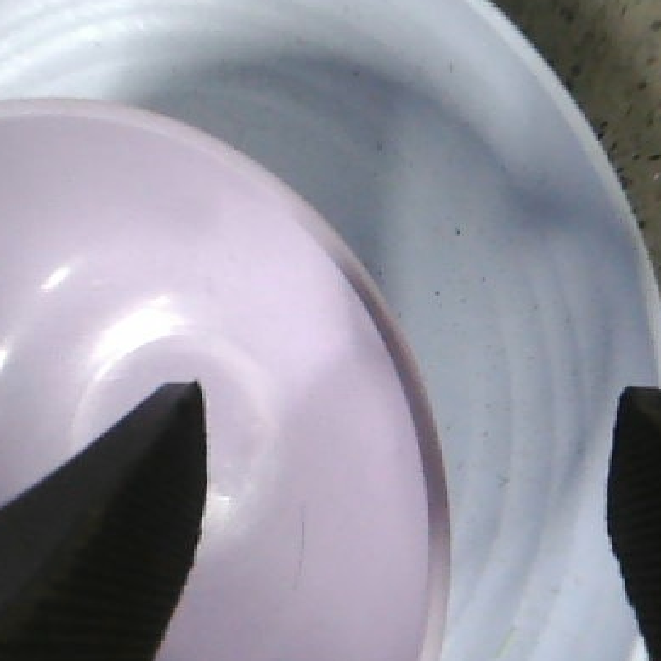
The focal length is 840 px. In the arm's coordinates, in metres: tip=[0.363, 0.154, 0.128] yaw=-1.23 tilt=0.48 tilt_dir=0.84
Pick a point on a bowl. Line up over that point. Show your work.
Bowl: at (77, 255)
Going straight down, the gripper lands at: (414, 444)
Offset right in the image: about -0.082 m
Offset up in the image: about 0.027 m
Image right, in the arm's axes = (cos(yaw), sin(yaw)) = (cos(-1.23), sin(-1.23)) = (0.334, -0.942)
Image up, in the arm's axes = (-sin(yaw), cos(yaw)) = (0.942, 0.334)
Move = offset right * image right + offset up * image up = -0.082 * (0.334, -0.942) + 0.027 * (0.942, 0.334) = (-0.002, 0.086) m
Target = tip + move = (0.363, 0.154) + (-0.002, 0.086) = (0.361, 0.240) m
Length of the move = sqrt((-0.002)^2 + 0.086^2) = 0.086 m
Lined up already (within 0.02 m)? 0.086 >= 0.02, so no
